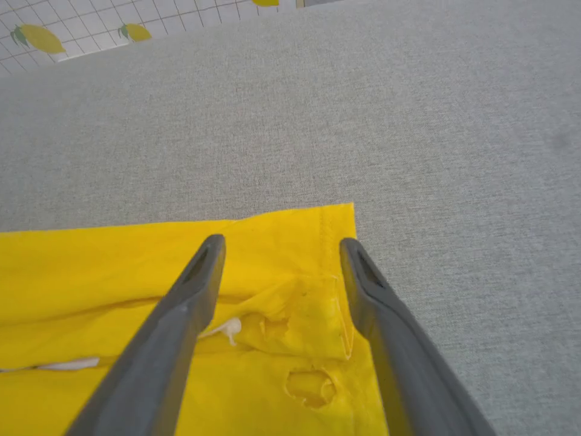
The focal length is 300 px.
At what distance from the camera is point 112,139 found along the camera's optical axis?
22.7cm

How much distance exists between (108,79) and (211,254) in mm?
282

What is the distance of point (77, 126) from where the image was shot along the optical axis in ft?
0.793

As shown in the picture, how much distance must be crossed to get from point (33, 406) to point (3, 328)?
0.172 ft

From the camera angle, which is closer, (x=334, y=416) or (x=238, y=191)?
(x=334, y=416)

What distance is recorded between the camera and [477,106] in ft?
0.685

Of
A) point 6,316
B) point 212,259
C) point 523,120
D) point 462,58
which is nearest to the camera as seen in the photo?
point 212,259

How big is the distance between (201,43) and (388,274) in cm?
28.8

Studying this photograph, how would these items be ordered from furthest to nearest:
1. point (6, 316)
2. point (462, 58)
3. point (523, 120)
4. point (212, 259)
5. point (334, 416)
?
point (462, 58)
point (523, 120)
point (6, 316)
point (334, 416)
point (212, 259)

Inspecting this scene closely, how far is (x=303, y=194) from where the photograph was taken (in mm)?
182

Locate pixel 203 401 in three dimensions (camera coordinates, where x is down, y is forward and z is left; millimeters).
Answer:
(85, 134, 40)

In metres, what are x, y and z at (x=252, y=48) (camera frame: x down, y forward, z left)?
(-0.160, 0.277, 0.036)

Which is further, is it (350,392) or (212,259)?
(350,392)

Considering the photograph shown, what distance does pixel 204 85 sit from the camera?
25.2cm

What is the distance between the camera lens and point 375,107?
8.43 inches

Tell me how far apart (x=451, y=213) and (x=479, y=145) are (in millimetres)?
56

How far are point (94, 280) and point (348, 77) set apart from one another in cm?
22.5

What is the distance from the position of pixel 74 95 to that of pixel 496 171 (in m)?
0.355

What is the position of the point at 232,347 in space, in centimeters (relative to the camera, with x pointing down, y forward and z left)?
(6.5, 14.6, 2.9)

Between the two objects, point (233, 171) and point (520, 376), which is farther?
point (233, 171)

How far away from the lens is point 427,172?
184 mm

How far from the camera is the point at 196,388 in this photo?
0.449 ft

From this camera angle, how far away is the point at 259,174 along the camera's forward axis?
0.193 metres
